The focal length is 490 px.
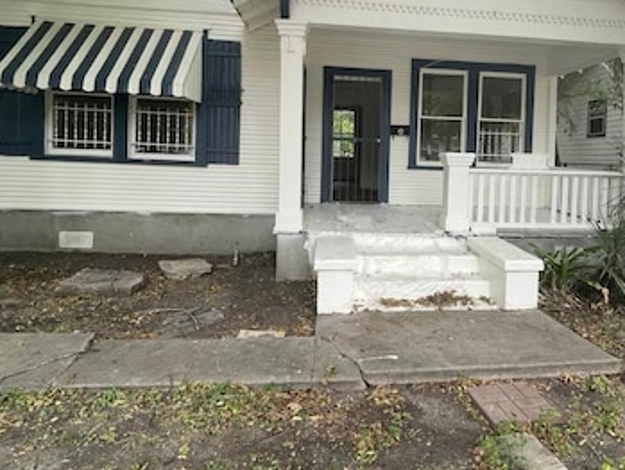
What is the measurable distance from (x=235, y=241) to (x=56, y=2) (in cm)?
433

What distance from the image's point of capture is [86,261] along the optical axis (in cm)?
733

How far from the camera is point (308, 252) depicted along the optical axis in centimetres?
592

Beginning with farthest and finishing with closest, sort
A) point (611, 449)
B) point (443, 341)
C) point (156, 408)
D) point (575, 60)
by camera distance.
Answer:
point (575, 60), point (443, 341), point (156, 408), point (611, 449)

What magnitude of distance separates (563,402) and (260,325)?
270cm

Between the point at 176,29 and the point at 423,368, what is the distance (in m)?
6.18

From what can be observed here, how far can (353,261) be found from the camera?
475cm

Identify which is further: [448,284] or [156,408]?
[448,284]

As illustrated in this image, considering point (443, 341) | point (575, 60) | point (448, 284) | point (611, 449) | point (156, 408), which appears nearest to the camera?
point (611, 449)

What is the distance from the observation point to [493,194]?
5.91 metres

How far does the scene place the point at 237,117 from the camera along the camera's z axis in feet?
24.8

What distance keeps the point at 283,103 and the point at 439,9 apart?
221cm

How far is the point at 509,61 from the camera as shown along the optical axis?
25.1ft

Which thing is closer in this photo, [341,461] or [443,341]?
[341,461]

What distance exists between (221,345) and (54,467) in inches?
57.1

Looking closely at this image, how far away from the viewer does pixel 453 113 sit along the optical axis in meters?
7.93

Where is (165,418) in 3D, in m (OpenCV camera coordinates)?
(-0.84, 1.07, 3.32)

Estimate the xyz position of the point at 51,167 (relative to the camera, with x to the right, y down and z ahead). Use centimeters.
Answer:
(-372, -104, 774)

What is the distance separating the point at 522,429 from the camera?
9.68 feet

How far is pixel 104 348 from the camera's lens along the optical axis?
4.31 m

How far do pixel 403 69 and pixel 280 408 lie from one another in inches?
237

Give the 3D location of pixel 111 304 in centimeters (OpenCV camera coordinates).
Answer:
(-203, 66, 567)

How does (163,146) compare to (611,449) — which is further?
(163,146)
